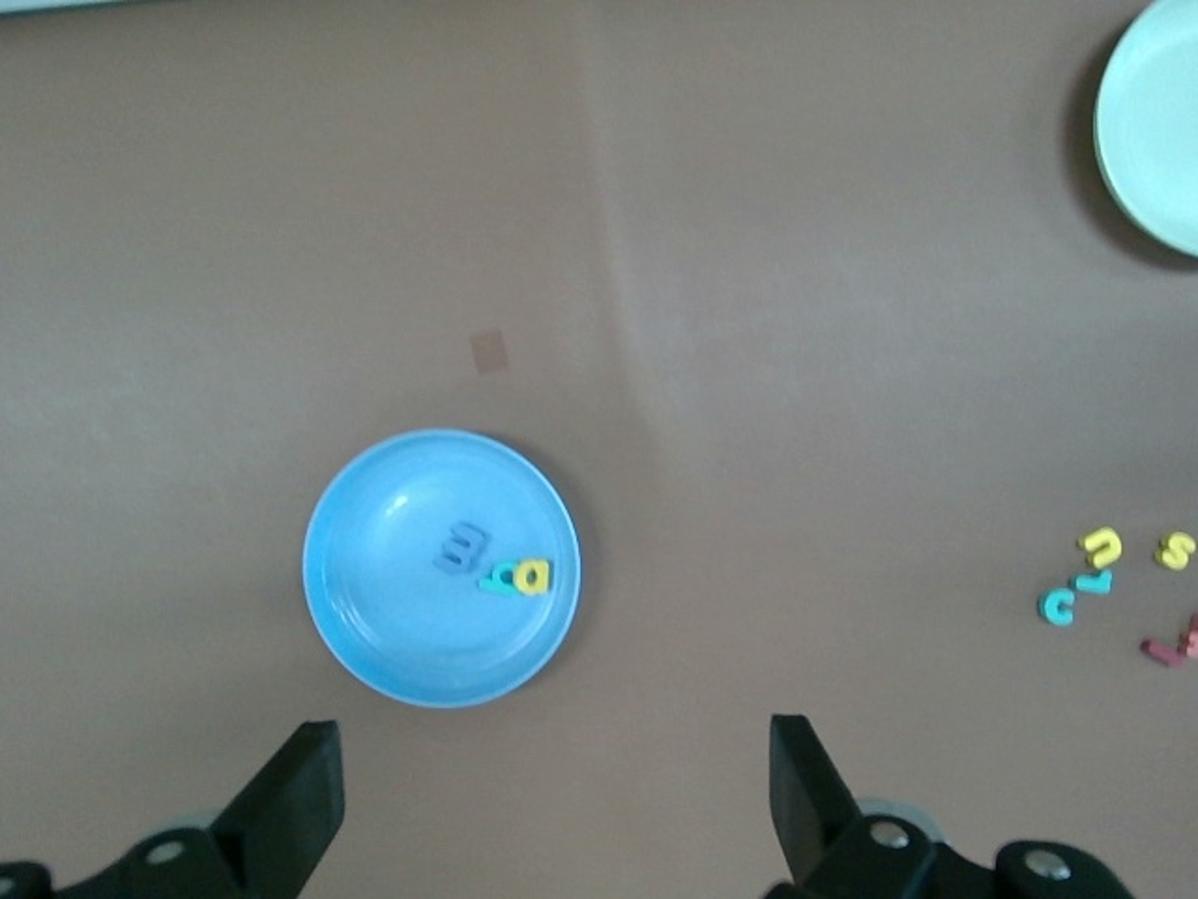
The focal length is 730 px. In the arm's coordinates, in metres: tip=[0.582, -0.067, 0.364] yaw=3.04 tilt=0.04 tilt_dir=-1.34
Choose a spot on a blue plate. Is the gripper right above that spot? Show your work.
Blue plate: at (405, 635)
Going straight down, the gripper lands at: (598, 517)
Error right in the picture ≈ -0.144 m
Error up in the picture ≈ -0.085 m
Picture right, in the arm's axes = (cos(yaw), sin(yaw)) = (cos(3.04), sin(3.04)) = (-0.995, 0.101)
Picture up, in the arm's axes = (-sin(yaw), cos(yaw)) = (-0.101, -0.995)
Move = error right × picture right + error up × picture up = -0.144 × (-0.995, 0.101) + (-0.085) × (-0.101, -0.995) = (0.152, 0.070) m
New position = tip + move = (0.582, -0.067) + (0.152, 0.070) = (0.734, 0.003) m
Distance to move = √(0.152² + 0.070²) = 0.167 m
Lined up (within 0.02 m)? 0.167 ≥ 0.02, so no
